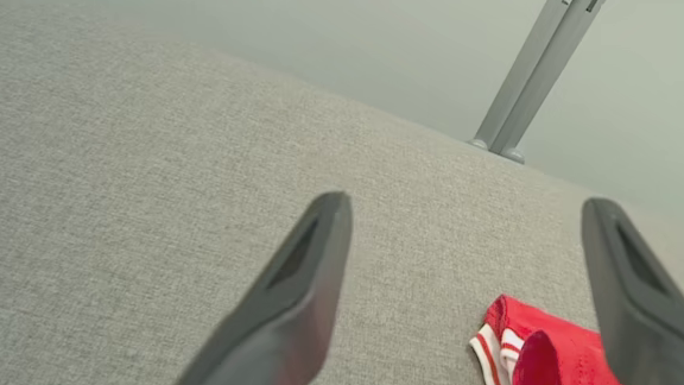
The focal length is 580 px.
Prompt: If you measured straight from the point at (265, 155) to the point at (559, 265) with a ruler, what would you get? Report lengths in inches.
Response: Close to 7 in.

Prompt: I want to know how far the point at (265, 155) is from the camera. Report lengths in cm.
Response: Estimated at 34 cm.

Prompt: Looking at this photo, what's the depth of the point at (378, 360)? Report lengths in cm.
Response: 25 cm.

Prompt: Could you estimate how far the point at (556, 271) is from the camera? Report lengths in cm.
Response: 34 cm or so.

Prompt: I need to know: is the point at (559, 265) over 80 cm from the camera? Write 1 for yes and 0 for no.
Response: 0

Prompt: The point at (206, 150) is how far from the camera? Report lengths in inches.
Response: It's about 13 in away.

